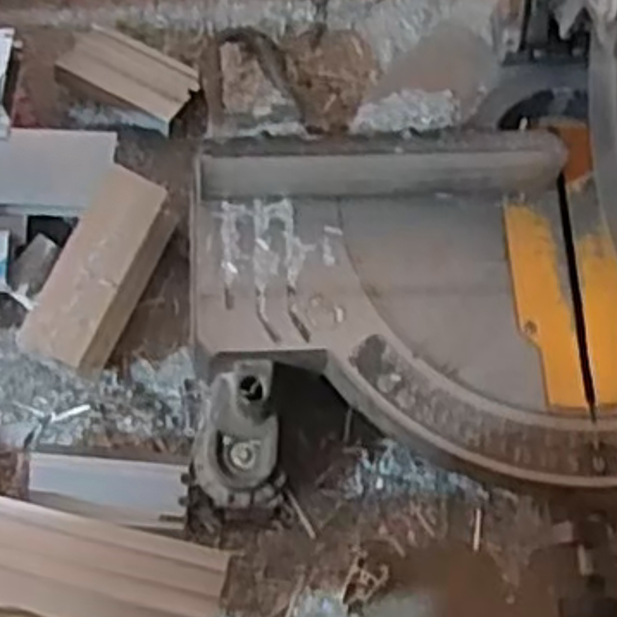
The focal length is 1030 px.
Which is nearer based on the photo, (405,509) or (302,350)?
(302,350)

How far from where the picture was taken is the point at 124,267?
0.709m

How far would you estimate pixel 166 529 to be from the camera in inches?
27.60

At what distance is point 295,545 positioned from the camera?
0.740m

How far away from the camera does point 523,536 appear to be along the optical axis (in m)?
0.754

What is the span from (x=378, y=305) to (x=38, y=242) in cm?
28.1

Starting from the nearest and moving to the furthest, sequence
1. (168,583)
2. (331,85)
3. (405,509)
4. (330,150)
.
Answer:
(330,150) → (168,583) → (405,509) → (331,85)

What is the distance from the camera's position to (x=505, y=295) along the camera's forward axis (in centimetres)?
66.5

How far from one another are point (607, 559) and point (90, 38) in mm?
541

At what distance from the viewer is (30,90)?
2.731 feet

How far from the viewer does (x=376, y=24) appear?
2.842 feet

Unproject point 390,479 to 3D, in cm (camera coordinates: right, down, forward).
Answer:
(5.9, 12.4, 75.8)

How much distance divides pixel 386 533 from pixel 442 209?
240 mm

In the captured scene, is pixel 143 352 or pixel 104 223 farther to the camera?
pixel 143 352

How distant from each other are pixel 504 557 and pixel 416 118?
318 millimetres

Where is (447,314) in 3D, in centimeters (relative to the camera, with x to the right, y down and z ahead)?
(8.7, 0.3, 65.8)

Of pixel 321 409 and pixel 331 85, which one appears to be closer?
pixel 321 409

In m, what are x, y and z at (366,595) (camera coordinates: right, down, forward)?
(0.039, 0.199, 0.728)

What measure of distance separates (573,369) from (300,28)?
1.257ft

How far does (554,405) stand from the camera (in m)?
0.644

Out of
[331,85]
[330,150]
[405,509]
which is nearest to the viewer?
[330,150]

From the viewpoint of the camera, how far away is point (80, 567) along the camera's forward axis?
69.3cm

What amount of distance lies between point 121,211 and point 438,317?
22.7 centimetres
